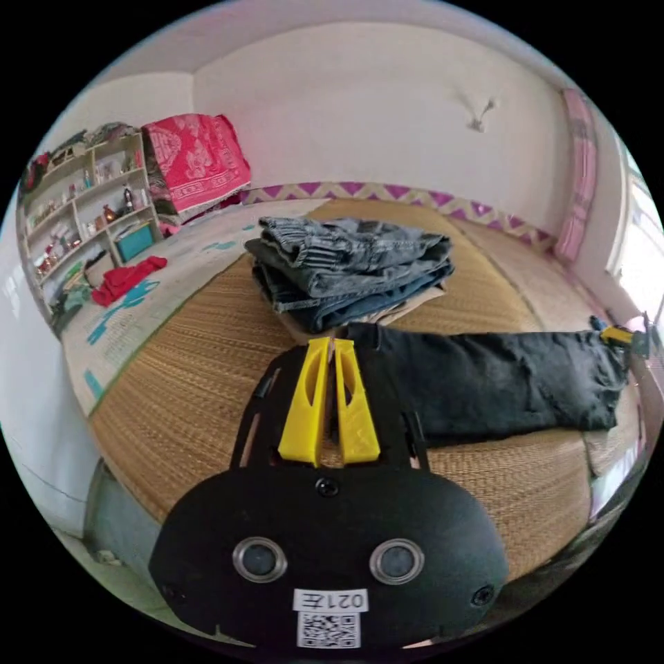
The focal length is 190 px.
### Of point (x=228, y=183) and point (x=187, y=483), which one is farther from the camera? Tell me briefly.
Given point (x=187, y=483) and point (x=228, y=183), the farther one from the lens is point (x=228, y=183).

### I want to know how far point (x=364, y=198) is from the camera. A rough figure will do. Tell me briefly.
In this image, the depth of point (x=364, y=198) is roughly 73 inches.

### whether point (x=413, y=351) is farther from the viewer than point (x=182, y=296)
no

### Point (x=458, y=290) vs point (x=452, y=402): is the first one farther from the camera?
yes

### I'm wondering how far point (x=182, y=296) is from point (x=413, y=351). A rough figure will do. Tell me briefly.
The segment joining point (x=413, y=351) and point (x=182, y=296) has a length of 29 inches.

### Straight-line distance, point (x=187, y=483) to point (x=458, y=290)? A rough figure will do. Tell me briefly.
Point (x=458, y=290) lies at a distance from point (x=187, y=483) of about 31 inches.

